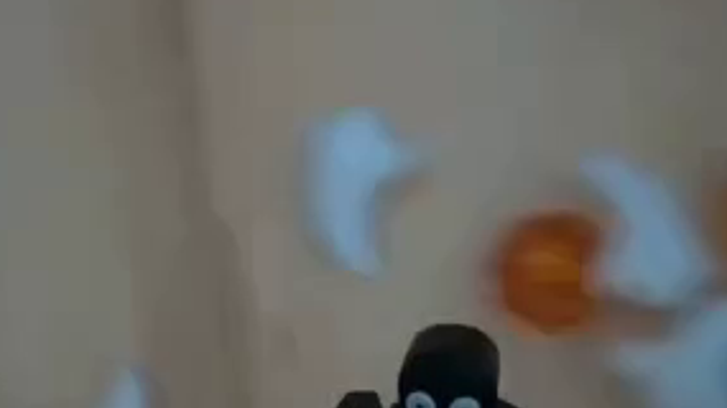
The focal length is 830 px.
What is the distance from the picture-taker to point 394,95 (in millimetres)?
171

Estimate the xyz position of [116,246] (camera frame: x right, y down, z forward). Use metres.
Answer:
(-0.053, 0.009, 0.177)

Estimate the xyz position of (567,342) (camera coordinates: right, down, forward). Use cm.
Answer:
(3.9, 2.7, 16.0)

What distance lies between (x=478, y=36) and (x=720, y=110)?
0.05 m

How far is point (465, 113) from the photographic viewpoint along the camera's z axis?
6.63 inches

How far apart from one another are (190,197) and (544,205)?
0.07 m

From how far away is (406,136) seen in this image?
6.68 inches

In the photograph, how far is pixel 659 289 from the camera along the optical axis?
6.00 inches

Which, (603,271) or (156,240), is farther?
(156,240)

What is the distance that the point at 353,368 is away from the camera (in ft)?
0.55

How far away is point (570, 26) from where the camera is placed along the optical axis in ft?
0.55

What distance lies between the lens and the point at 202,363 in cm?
17.1

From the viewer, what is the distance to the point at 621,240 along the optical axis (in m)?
0.16

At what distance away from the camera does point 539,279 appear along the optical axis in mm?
154

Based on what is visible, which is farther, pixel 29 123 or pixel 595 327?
pixel 29 123

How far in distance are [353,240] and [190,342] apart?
0.136ft

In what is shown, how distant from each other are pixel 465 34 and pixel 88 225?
8.9cm

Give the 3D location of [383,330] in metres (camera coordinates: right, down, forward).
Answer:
(0.004, 0.025, 0.166)

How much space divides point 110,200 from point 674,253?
11.4 centimetres

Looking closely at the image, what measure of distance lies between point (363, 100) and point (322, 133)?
1.1cm
